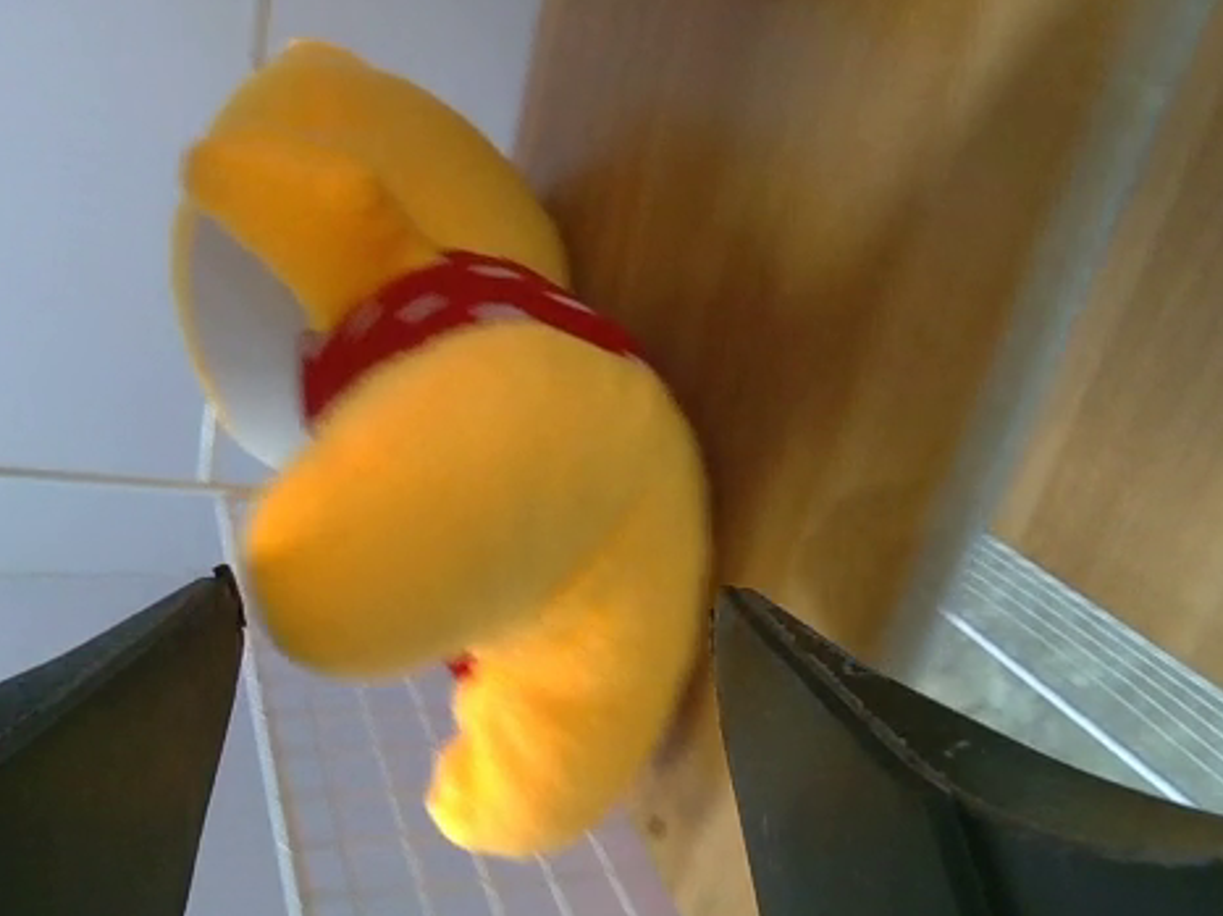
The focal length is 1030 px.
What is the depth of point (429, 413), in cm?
13.1
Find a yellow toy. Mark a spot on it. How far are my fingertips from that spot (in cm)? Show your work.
Where the fingertips would meet: pixel (475, 606), depth ≈ 14.9 cm
Yellow toy: pixel (486, 510), depth ≈ 13.4 cm
Ahead = object depth − fingertip depth = 13.4 − 14.9 = -1.5 cm
Right of the fingertips ≈ 0.2 cm
Down from the fingertips ≈ -1.4 cm
Total distance = √(ahead² + right² + down²) = √((-1.5)² + 0.2² + (-1.4)²) = 2.1 cm
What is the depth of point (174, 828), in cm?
12.3
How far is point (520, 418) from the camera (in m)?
0.136
